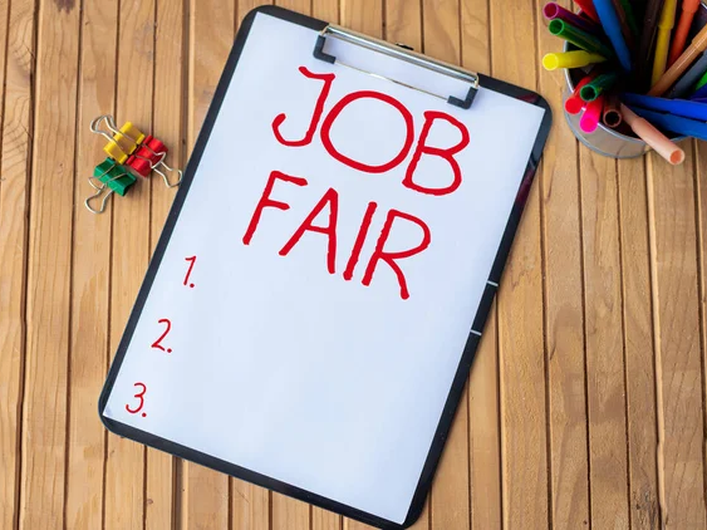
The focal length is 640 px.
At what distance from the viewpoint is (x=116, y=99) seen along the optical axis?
0.55 metres

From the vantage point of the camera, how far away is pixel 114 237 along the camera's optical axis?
0.54 metres

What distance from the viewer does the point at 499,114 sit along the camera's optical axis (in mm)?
539

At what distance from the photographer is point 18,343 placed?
1.77 ft

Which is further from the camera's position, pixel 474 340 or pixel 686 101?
pixel 474 340

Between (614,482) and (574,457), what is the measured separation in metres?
0.04

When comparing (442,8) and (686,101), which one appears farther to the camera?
(442,8)

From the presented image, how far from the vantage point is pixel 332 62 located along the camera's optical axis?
54cm

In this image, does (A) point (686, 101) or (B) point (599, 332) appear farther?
(B) point (599, 332)

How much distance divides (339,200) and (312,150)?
5cm

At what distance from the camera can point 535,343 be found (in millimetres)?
535

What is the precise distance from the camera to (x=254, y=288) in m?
0.53

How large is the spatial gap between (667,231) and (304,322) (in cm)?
32

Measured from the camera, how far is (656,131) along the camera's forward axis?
17.2 inches

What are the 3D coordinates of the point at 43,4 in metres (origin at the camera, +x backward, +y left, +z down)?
(-0.56, 0.27, -0.23)

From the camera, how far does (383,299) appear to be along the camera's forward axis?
1.72 feet

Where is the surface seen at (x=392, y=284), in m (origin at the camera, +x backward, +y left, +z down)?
(-0.52, -0.03, 0.02)

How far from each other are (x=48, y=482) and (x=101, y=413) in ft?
0.24

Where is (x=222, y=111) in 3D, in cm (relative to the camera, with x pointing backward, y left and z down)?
(-54, 11, -13)

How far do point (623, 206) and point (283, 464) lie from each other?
0.36 metres

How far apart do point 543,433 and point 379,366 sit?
0.49 ft
